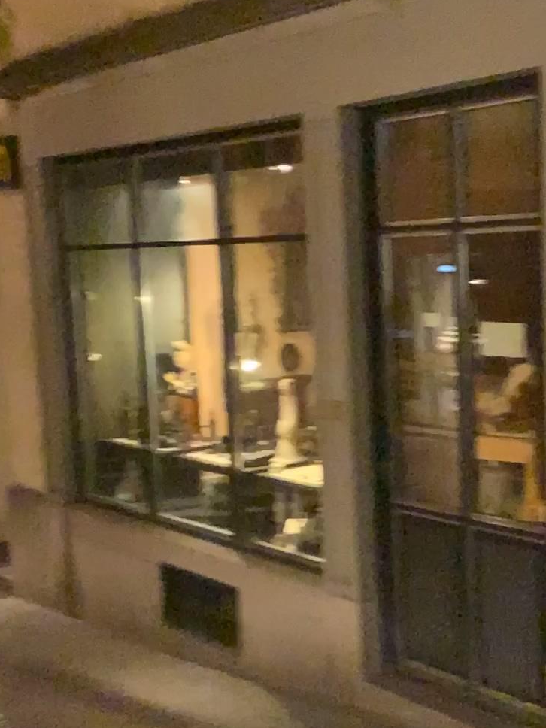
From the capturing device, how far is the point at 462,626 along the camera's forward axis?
180 inches

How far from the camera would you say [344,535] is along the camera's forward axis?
4.95m

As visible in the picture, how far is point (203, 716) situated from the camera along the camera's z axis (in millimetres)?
5015

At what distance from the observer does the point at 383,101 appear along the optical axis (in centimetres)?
455

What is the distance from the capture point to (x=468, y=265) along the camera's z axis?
4388 millimetres

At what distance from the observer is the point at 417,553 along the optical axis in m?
4.76

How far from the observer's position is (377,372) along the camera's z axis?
4830 mm
